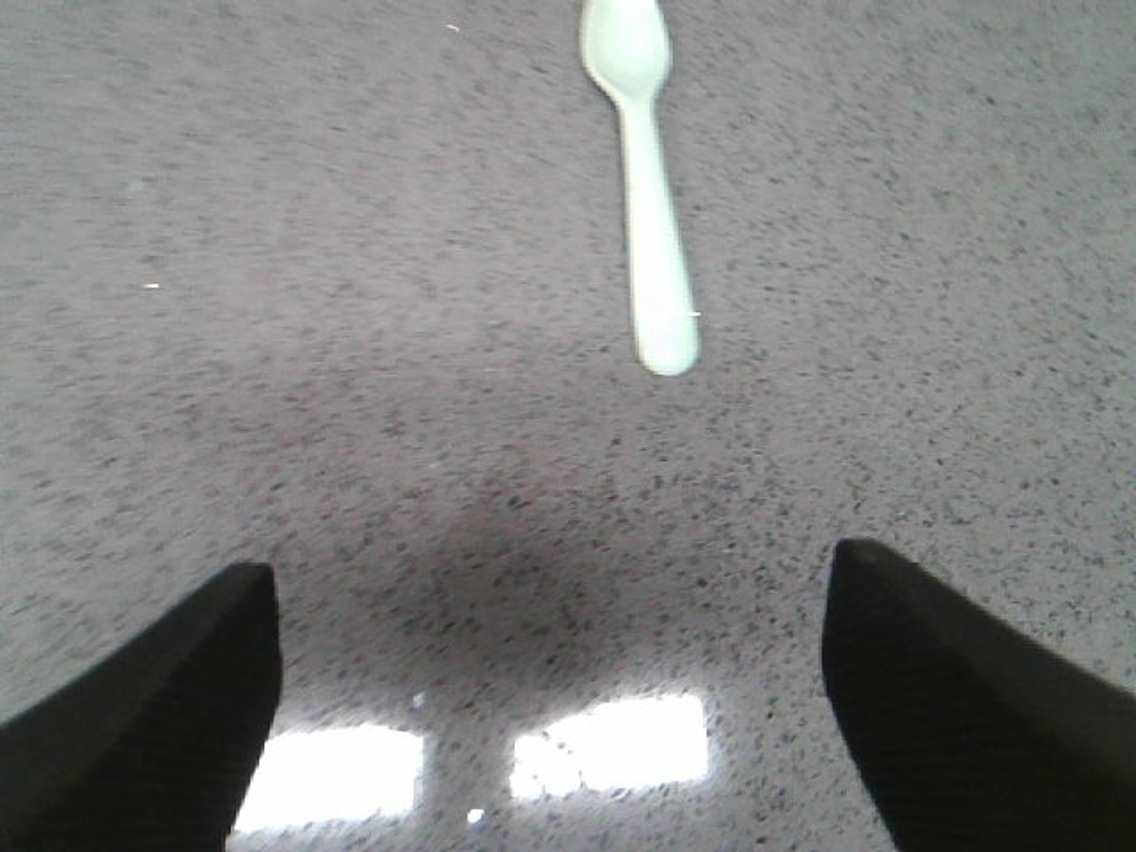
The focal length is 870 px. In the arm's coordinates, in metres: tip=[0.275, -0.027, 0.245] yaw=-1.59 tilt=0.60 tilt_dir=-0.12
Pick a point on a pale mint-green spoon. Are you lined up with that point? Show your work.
Pale mint-green spoon: pixel (625, 45)
Spot straight below the gripper: (500, 592)
Offset right in the image: about 0.044 m
Offset up in the image: about 0.202 m
Image right, in the arm's axes = (cos(yaw), sin(yaw)) = (cos(-1.59), sin(-1.59)) = (-0.019, -1.000)
Image up, in the arm's axes = (-sin(yaw), cos(yaw)) = (1.000, -0.019)
Move = offset right * image right + offset up * image up = 0.044 * (-0.019, -1.000) + 0.202 * (1.000, -0.019) = (0.201, -0.048) m
Goal = tip + move = (0.275, -0.027) + (0.201, -0.048) = (0.476, -0.075) m
Length of the move = sqrt(0.201^2 + (-0.048)^2) = 0.207 m
Lined up (within 0.02 m)? 0.207 >= 0.02, so no
